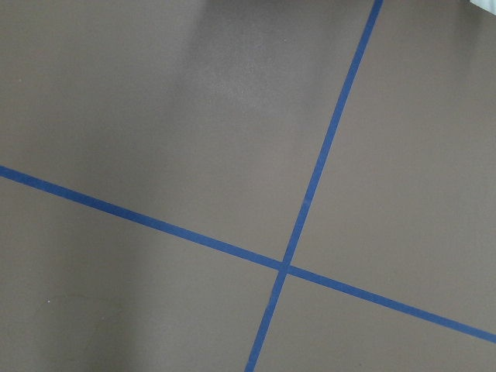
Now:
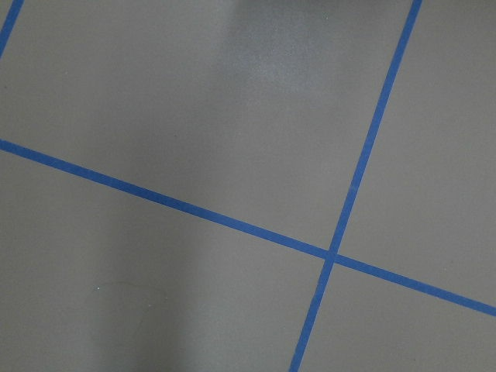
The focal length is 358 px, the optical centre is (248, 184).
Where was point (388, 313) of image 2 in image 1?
[337, 321]
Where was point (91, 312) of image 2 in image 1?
[40, 326]
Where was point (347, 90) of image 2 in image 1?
[302, 109]
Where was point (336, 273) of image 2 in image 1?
[289, 284]
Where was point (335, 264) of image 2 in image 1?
[288, 275]
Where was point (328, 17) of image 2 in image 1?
[285, 39]
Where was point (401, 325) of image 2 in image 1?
[348, 333]
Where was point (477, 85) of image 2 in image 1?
[420, 109]
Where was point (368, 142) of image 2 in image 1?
[321, 159]
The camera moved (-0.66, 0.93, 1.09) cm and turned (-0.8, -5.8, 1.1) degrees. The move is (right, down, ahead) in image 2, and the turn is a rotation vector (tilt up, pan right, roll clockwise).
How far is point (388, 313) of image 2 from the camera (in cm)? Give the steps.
Same point in image 1: (337, 321)
Lens distortion: small
Corrected for the turn = (337, 321) rotated by (0.8, 5.8, -1.1) degrees = (379, 317)
Disparity in x = 379 - 388 = -9 px, too small to triangulate
Estimated depth ~ 39.4 cm
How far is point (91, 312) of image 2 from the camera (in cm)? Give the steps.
Same point in image 1: (40, 326)
Lens distortion: small
Corrected for the turn = (40, 326) rotated by (0.8, 5.8, -1.1) degrees = (89, 317)
Disparity in y = 317 - 312 = 5 px, too small to triangulate
Estimated depth ~ 36.8 cm
